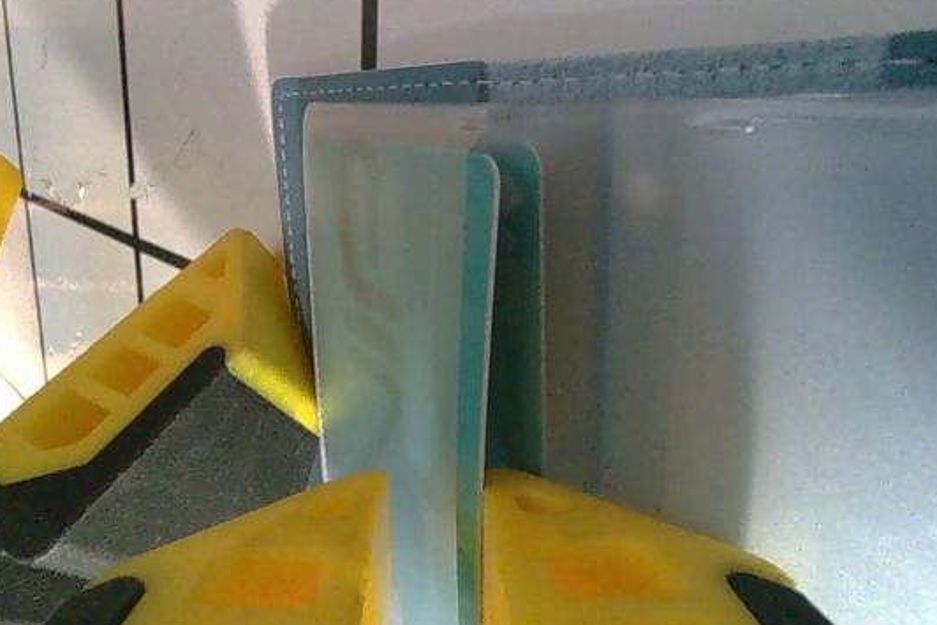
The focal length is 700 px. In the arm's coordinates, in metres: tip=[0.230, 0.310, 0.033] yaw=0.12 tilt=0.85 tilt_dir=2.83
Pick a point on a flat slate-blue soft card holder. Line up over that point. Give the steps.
Flat slate-blue soft card holder: pixel (696, 74)
Going straight down, the gripper lands at: (444, 497)
Offset right in the picture ≈ 0.028 m
Offset up in the picture ≈ 0.054 m
Picture right, in the arm's axes = (cos(yaw), sin(yaw)) = (cos(0.12), sin(0.12)) = (0.993, 0.120)
Picture up, in the arm's axes = (-sin(yaw), cos(yaw)) = (-0.120, 0.993)
Move = offset right × picture right + offset up × picture up = 0.028 × (0.993, 0.120) + 0.054 × (-0.120, 0.993) = (0.021, 0.057) m
Target = tip + move = (0.230, 0.310) + (0.021, 0.057) = (0.251, 0.367) m
Length of the move = √(0.021² + 0.057²) = 0.061 m
Lined up before moving (within 0.02 m)? 0.061 ≥ 0.02, so no
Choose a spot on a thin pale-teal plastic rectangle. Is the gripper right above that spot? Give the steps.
Thin pale-teal plastic rectangle: pixel (388, 312)
Going straight down, the gripper lands at: (444, 497)
Offset right in the picture ≈ -0.011 m
Offset up in the picture ≈ 0.024 m
Picture right, in the arm's axes = (cos(yaw), sin(yaw)) = (cos(0.12), sin(0.12)) = (0.993, 0.120)
Picture up, in the arm's axes = (-sin(yaw), cos(yaw)) = (-0.120, 0.993)
Move = offset right × picture right + offset up × picture up = -0.011 × (0.993, 0.120) + 0.024 × (-0.120, 0.993) = (-0.014, 0.023) m
Target = tip + move = (0.230, 0.310) + (-0.014, 0.023) = (0.216, 0.333) m
Length of the move = √((-0.014)² + 0.023²) = 0.027 m
Lined up (within 0.02 m)? 0.027 ≥ 0.02, so no
